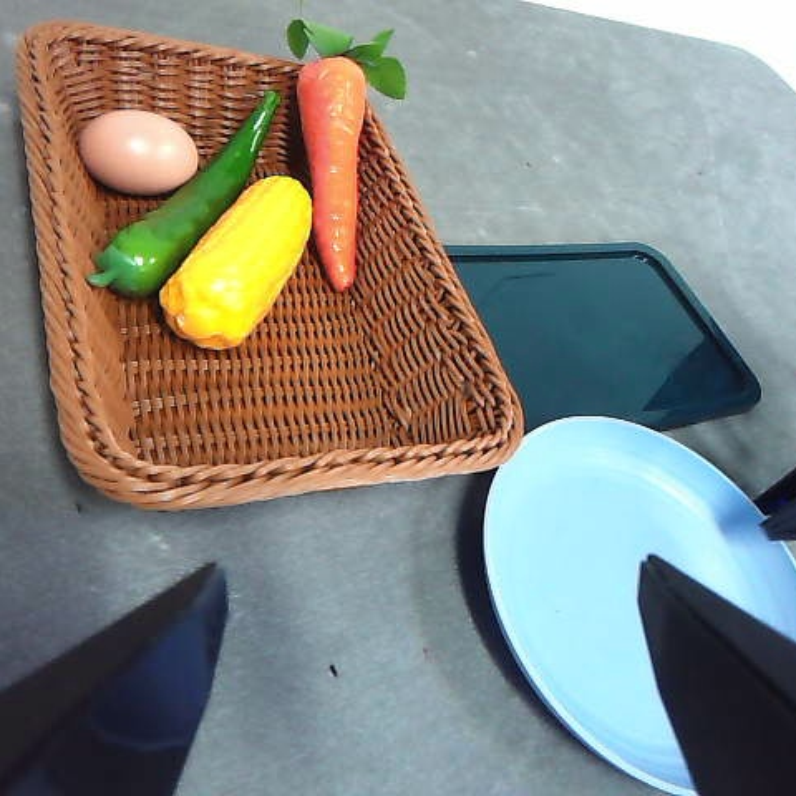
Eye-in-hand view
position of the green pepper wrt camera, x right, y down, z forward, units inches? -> [-5.2, -2.7, 13.8]
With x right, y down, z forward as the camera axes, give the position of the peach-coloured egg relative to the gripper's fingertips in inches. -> [-6.0, -6.2, 10.5]
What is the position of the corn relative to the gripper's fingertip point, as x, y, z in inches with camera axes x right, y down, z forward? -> [-3.7, -3.3, 8.6]
